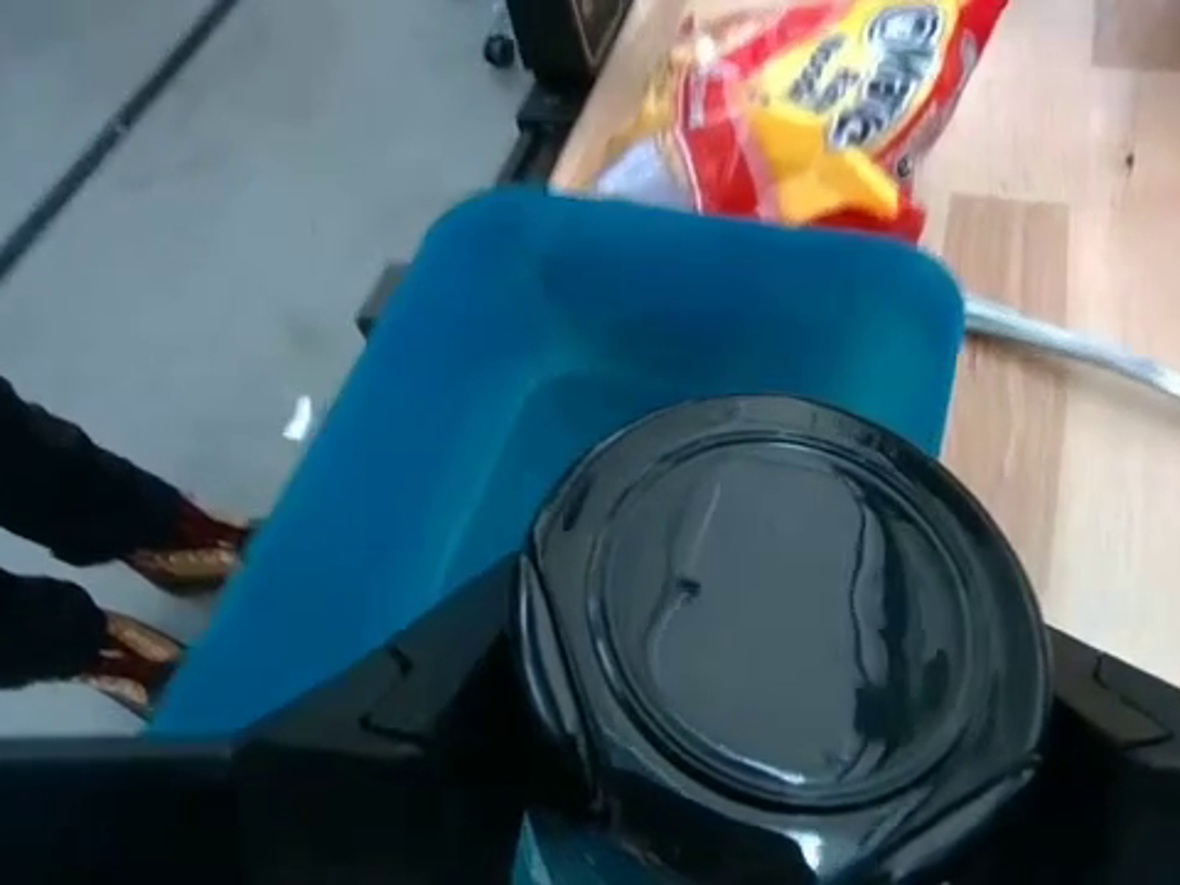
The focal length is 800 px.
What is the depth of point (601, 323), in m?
0.23
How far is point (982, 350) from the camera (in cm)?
23.9
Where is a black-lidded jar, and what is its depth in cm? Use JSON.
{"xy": [780, 635], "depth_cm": 6.1}
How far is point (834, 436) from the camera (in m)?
0.07
